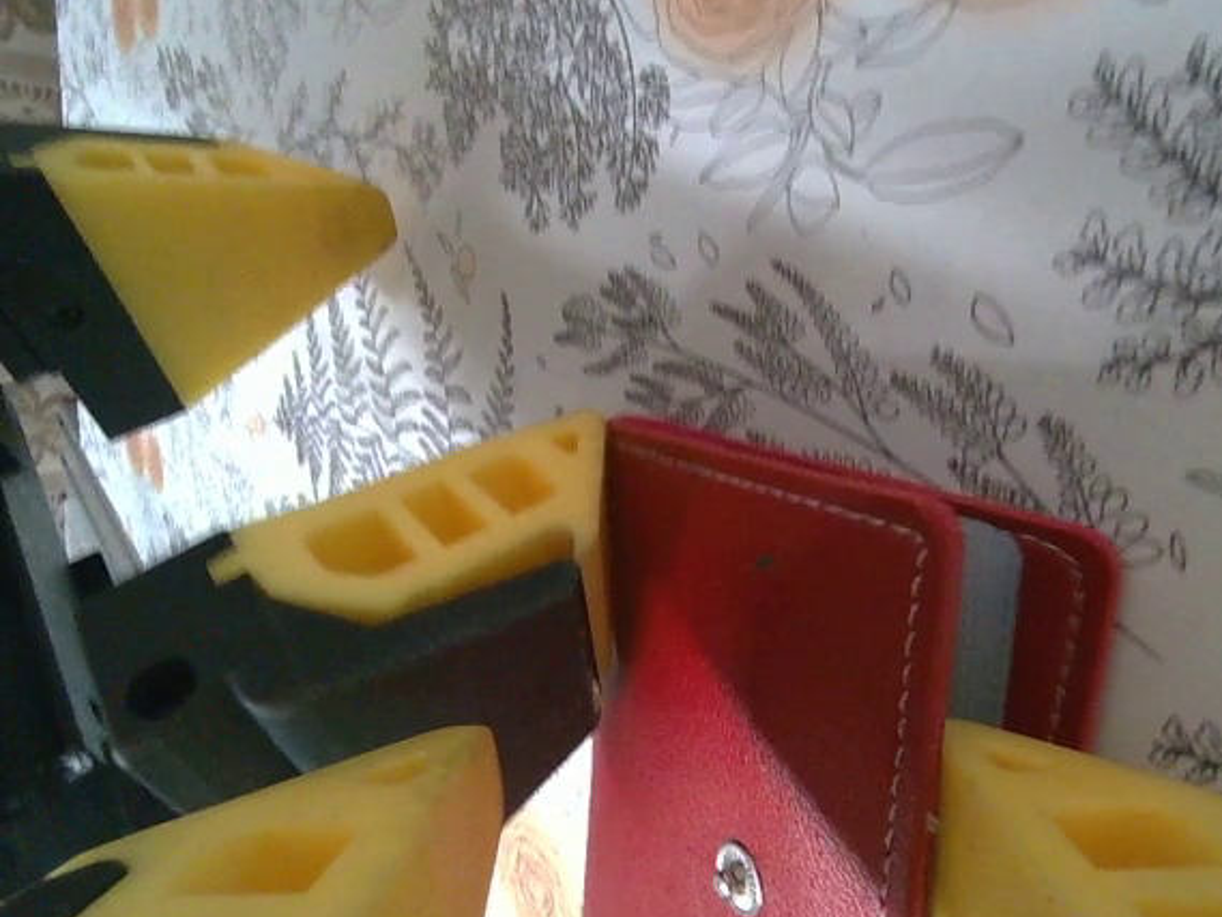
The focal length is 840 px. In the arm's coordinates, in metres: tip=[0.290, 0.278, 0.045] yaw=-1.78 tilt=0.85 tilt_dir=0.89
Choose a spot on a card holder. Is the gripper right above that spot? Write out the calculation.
Card holder: at (789, 598)
Spot straight below the gripper: (779, 725)
Gap right in the picture ≈ 0.002 m
Gap up in the picture ≈ 0.017 m
Picture right, in the arm's axes = (cos(yaw), sin(yaw)) = (cos(-1.78), sin(-1.78)) = (-0.208, -0.978)
Picture up, in the arm's axes = (-sin(yaw), cos(yaw)) = (0.978, -0.208)
Move = gap right · picture right + gap up · picture up = 0.002 · (-0.208, -0.978) + 0.017 · (0.978, -0.208) = (0.016, -0.005) m
Target = tip + move = (0.290, 0.278) + (0.016, -0.005) = (0.306, 0.273) m
Length of the move = √(0.016² + (-0.005)²) = 0.017 m
Lined up (within 0.02 m)? 0.017 < 0.02, so yes
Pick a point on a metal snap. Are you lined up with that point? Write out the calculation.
Metal snap: at (737, 872)
Spot straight below the gripper: (779, 725)
Gap right in the picture ≈ -0.010 m
Gap up in the picture ≈ -0.025 m
Picture right, in the arm's axes = (cos(yaw), sin(yaw)) = (cos(-1.78), sin(-1.78)) = (-0.208, -0.978)
Picture up, in the arm's axes = (-sin(yaw), cos(yaw)) = (0.978, -0.208)
Move = gap right · picture right + gap up · picture up = -0.010 · (-0.208, -0.978) + (-0.025) · (0.978, -0.208) = (-0.022, 0.015) m
Target = tip + move = (0.290, 0.278) + (-0.022, 0.015) = (0.268, 0.293) m
Length of the move = √((-0.022)² + 0.015²) = 0.027 m
Lined up (within 0.02 m)? 0.027 ≥ 0.02, so no
